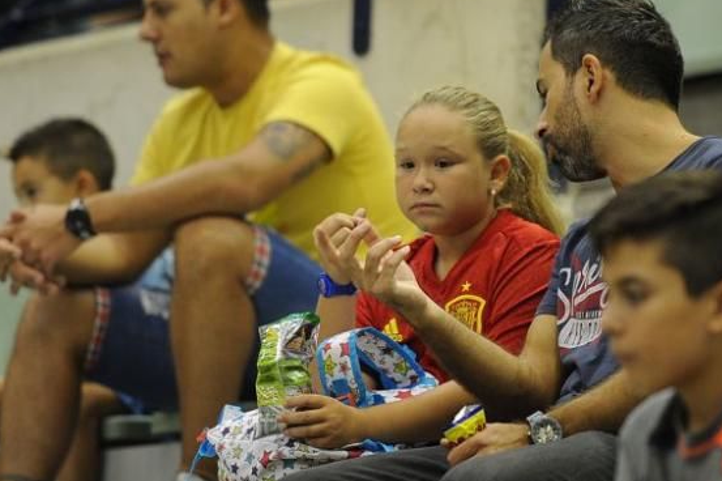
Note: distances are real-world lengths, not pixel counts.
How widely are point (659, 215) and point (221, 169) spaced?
418cm

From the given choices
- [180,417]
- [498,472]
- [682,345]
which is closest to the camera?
[682,345]

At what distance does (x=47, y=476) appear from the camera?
894cm

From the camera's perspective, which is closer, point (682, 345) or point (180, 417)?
point (682, 345)

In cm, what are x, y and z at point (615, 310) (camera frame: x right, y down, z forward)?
(26, 7, 463)

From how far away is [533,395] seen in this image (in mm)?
6541

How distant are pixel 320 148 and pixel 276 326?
1936 millimetres

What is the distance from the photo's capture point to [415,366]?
6968 millimetres

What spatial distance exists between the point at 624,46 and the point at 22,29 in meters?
6.06

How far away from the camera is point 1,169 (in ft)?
39.5

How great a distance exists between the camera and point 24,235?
881cm

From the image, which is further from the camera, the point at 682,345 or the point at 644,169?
the point at 644,169

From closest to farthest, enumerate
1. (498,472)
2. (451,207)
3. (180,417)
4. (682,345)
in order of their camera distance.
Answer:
1. (682,345)
2. (498,472)
3. (451,207)
4. (180,417)

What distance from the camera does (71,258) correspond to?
900 centimetres

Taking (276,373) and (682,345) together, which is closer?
(682,345)

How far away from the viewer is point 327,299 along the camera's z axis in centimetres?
745

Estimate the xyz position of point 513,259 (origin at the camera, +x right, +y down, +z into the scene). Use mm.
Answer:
(243, 30, 7165)

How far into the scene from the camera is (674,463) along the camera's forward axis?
185 inches

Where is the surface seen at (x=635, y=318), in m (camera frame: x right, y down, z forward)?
(0.28, 0.08, 4.58)

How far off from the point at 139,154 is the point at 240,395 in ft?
9.53

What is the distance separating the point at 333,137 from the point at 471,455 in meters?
2.68

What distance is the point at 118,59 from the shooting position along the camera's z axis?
38.2ft

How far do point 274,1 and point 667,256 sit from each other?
6875 mm
